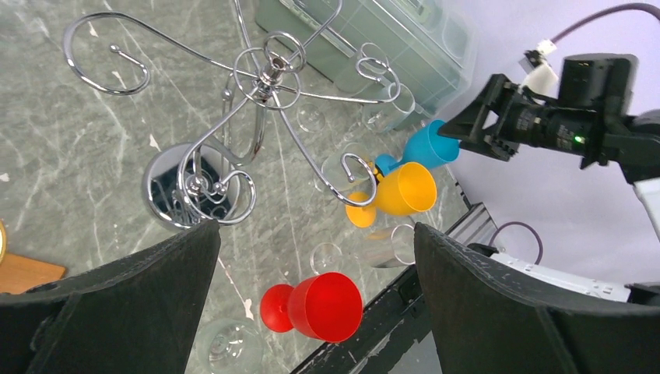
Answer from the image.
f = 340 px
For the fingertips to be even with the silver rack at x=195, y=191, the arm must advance 23cm.
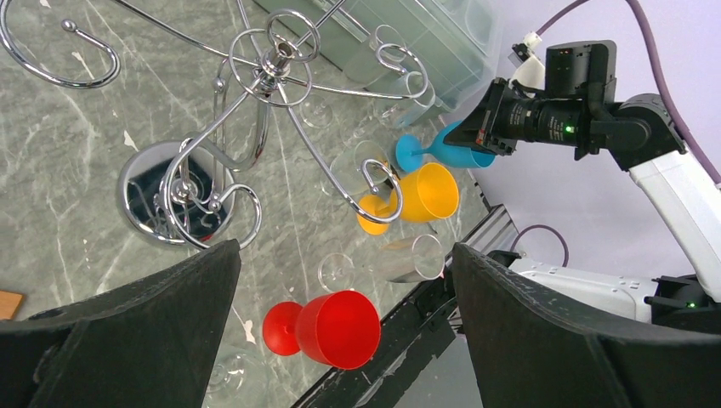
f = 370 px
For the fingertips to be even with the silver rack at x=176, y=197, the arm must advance 22cm.
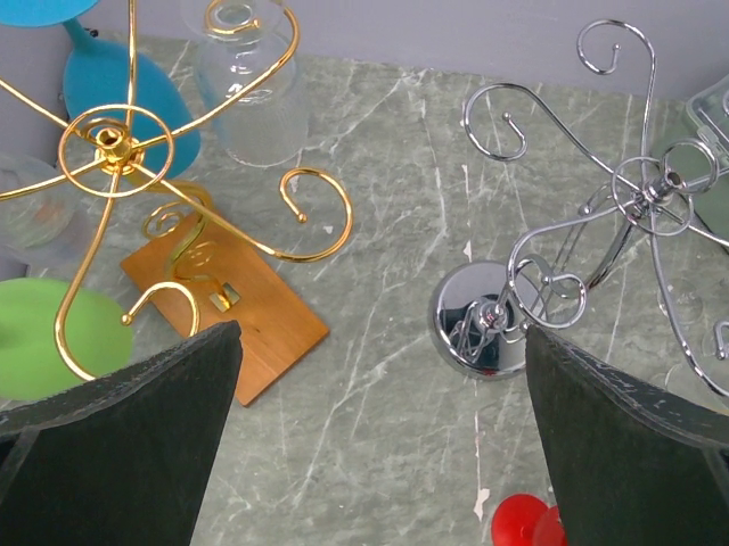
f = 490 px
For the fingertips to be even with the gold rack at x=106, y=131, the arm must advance 13cm.
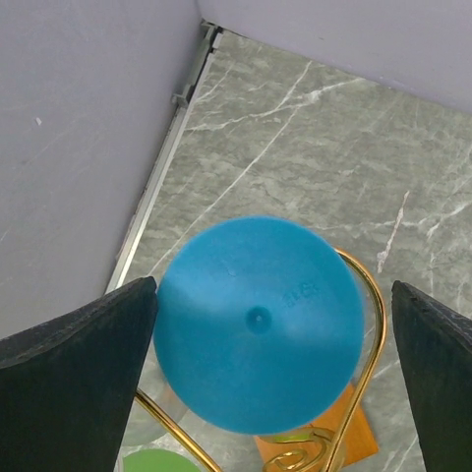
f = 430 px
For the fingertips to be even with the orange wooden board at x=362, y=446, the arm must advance 3cm.
